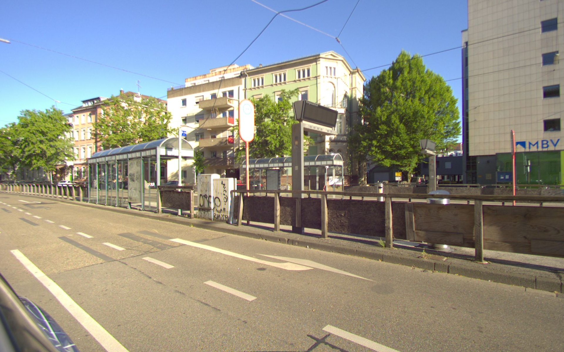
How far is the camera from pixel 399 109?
93.4 ft

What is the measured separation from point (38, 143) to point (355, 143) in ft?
178

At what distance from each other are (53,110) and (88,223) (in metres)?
61.3

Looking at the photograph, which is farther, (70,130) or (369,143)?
(70,130)

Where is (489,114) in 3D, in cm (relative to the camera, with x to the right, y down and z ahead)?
(2357, -655, 3258)

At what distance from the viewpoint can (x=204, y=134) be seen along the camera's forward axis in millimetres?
44027

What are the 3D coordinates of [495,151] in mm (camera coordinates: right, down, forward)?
(23913, -2488, 32150)

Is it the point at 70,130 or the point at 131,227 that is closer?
the point at 131,227

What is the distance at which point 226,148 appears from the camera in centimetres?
4212

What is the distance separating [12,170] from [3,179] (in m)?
19.4

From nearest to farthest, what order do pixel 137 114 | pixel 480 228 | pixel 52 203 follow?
pixel 480 228 → pixel 52 203 → pixel 137 114

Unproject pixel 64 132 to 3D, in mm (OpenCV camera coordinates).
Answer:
(-41145, -8006, 56568)

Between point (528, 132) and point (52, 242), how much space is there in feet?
130

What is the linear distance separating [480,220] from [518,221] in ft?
1.51

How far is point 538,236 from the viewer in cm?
416

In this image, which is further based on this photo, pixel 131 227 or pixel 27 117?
pixel 27 117

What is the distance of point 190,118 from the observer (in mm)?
45320

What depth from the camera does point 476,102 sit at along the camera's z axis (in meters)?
33.4

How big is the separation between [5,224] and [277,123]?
25.9 m

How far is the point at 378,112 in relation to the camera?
1180 inches

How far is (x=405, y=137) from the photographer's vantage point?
1121 inches

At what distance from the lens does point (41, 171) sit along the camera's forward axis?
220 ft

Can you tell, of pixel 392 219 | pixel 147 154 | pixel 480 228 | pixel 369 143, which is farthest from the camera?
pixel 369 143
